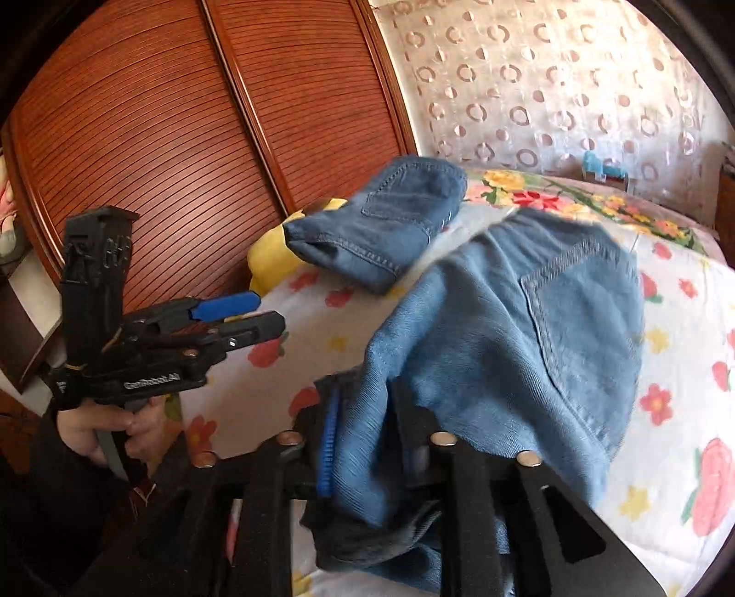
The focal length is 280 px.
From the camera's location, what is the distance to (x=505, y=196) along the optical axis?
3.515 feet

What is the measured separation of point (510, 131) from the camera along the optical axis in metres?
1.505

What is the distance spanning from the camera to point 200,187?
2.209 feet

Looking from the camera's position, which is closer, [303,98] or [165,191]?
[165,191]

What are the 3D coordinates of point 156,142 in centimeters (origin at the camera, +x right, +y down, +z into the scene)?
(-55.5, -47.4, 52.4)

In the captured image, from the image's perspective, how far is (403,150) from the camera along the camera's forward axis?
48.59 inches

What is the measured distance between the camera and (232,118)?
656mm

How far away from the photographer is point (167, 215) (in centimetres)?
62.6

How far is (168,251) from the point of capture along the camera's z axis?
2.171ft

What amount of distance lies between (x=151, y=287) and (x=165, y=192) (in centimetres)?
26.4

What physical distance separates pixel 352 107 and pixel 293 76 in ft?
0.980

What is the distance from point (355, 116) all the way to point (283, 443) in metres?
1.244

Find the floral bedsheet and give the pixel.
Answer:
(680, 321)

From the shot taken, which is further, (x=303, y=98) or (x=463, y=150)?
(x=463, y=150)

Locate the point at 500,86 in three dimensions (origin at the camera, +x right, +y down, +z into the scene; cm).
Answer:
(88.2, -152.1, 129.7)

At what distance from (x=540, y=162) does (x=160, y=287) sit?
218.2 cm

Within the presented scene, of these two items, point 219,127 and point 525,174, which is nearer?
point 219,127

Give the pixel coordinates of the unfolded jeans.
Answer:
(506, 330)

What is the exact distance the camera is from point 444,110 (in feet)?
5.538
